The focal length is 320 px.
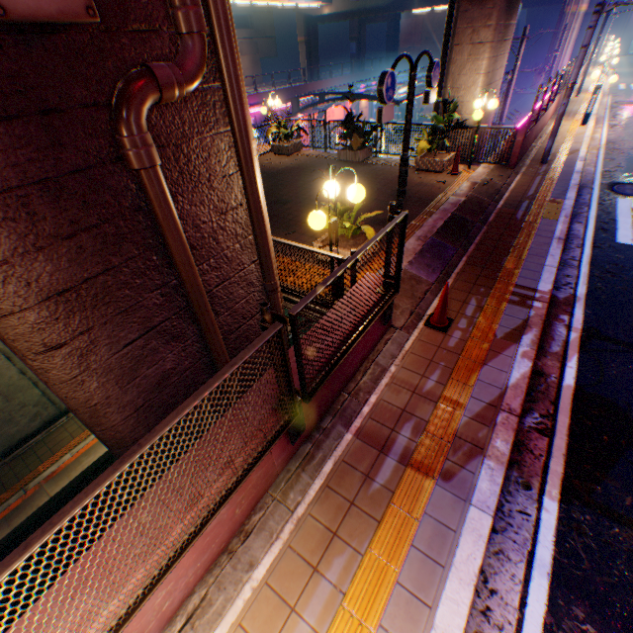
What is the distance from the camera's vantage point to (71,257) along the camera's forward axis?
102 inches

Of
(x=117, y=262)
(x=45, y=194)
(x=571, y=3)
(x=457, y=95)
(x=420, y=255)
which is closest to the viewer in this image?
(x=45, y=194)

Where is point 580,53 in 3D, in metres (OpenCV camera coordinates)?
(8.00, -7.97, 9.61)

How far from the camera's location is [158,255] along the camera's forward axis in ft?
10.5

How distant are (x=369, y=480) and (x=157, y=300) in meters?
3.08

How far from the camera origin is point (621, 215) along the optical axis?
861 cm

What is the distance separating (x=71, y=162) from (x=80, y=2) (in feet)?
3.21

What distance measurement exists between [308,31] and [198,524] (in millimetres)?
56909

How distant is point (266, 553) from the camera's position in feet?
10.4

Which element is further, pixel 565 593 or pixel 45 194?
pixel 565 593

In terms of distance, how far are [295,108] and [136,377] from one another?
30.5 metres

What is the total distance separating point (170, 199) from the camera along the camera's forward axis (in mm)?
2764

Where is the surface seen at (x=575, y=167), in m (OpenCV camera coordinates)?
(9.10, -5.24, 11.13)

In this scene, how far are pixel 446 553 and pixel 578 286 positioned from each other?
235 inches

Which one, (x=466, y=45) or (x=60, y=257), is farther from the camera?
(x=466, y=45)

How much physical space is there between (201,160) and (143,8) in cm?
112

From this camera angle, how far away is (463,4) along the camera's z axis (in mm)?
9875

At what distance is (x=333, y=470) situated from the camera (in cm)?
374

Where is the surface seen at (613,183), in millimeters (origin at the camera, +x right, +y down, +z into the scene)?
(9706, -4344, 10336)

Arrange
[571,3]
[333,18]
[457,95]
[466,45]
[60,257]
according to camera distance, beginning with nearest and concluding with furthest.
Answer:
[60,257] < [466,45] < [457,95] < [571,3] < [333,18]

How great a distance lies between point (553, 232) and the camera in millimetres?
7695

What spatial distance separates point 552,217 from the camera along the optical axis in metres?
8.33

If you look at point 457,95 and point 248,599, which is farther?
point 457,95
